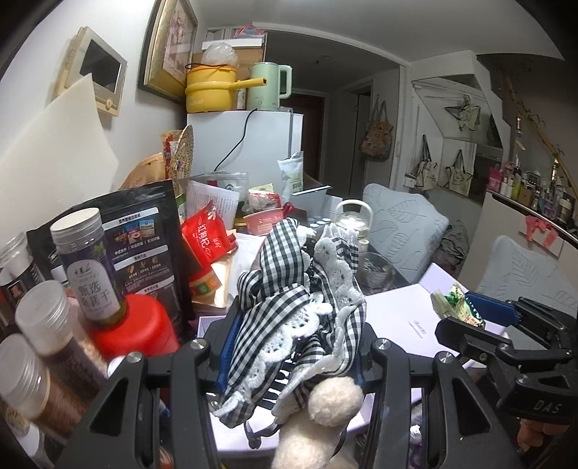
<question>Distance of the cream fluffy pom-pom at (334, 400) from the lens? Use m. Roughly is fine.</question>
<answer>Estimated at 0.05 m.</answer>
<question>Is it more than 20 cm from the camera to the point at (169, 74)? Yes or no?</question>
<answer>yes</answer>
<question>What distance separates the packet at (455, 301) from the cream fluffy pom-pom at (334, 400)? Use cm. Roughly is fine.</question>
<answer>13 cm</answer>
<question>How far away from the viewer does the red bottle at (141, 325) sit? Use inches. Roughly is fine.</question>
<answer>7 in.</answer>
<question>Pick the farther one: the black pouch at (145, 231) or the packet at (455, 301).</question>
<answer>The farther one is the black pouch.</answer>
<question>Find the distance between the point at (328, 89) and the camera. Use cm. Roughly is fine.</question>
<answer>297 cm or so.</answer>
